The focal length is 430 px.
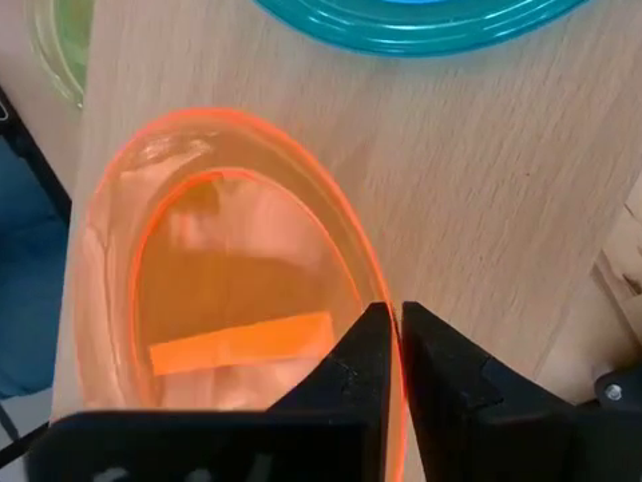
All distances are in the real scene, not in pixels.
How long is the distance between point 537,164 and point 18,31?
42.7 centimetres

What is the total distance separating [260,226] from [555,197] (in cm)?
10.0

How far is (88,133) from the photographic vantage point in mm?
183

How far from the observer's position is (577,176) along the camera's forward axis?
123 millimetres

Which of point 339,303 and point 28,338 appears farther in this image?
point 28,338

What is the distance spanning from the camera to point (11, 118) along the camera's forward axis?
389 mm

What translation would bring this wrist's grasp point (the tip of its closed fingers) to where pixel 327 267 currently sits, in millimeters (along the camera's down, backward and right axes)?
(-10, -46, -17)

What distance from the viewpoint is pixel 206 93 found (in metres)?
0.161

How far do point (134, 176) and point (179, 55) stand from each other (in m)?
0.050

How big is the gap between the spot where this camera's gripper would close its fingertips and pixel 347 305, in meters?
0.046

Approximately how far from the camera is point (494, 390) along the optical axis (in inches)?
2.38

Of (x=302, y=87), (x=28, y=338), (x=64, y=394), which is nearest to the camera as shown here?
(x=302, y=87)

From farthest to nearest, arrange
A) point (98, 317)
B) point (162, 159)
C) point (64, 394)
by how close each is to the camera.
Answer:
point (64, 394) → point (98, 317) → point (162, 159)

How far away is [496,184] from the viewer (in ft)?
0.433

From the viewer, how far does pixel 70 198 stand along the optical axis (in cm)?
40.1

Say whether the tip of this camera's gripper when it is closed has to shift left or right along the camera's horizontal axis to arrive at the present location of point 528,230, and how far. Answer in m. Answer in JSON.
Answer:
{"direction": "right", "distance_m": 0.046}

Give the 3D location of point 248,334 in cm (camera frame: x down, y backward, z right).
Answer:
(3.6, -17.0, -2.8)

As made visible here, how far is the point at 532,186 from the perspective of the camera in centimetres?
12.8

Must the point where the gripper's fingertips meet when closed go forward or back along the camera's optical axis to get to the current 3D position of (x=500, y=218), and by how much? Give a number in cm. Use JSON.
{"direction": "forward", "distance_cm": 2.6}

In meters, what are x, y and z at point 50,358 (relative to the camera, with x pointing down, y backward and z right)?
(0.148, -0.574, -0.340)

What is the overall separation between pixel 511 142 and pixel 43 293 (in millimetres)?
561

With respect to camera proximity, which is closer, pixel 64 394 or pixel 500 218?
pixel 500 218

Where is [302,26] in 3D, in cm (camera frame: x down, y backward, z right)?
(-6.7, -13.6, -0.5)

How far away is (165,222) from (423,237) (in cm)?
10.2

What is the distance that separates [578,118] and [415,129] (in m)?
0.048

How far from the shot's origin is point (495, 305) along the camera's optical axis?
0.139 meters

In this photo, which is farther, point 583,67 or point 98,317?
point 98,317
